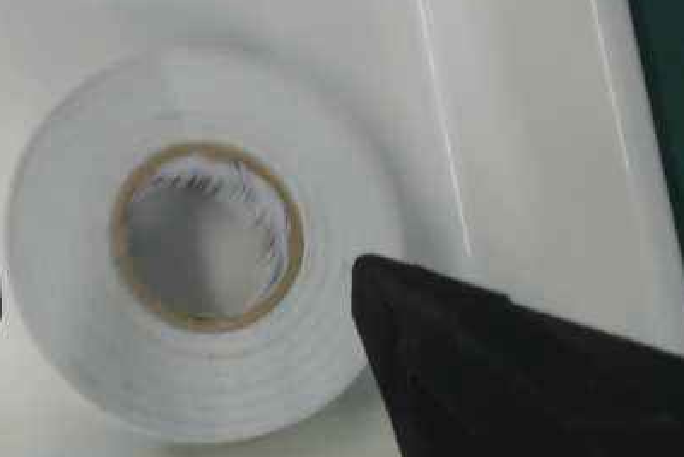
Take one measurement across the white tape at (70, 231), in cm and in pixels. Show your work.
True span ≈ 7.5 cm
Edge pixels: (136, 428), (260, 62)
Apparent span = √((260 − 136)² + (428 − 62)²) = 386 px
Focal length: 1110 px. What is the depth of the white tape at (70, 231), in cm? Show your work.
Depth = focal length × true span ÷ apparent span = 1110 × 7.5 ÷ 386 = 21.6 cm
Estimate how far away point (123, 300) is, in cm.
20.6
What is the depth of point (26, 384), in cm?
22.0
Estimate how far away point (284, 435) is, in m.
0.229
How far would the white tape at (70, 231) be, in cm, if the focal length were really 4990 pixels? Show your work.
Depth = focal length × true span ÷ apparent span = 4990 × 7.5 ÷ 386 = 97.0 cm
